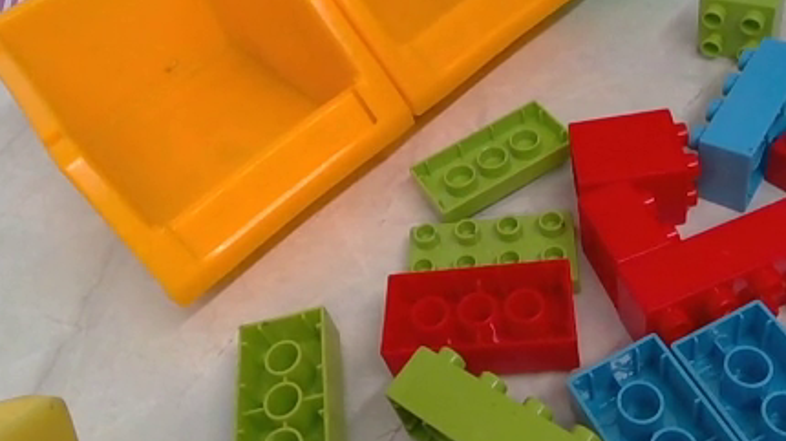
### Suppose a haze effect is added that grows stronger toward the bottom of the picture; which of the red brick @ (481, 315) or the green brick @ (498, 432) looks hazier? Answer in JSON.
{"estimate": "the green brick"}

### If pixels are streamed from the bottom row upward, does the red brick @ (481, 315) arrive after the green brick @ (498, 432)? Answer in JSON.
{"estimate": "yes"}

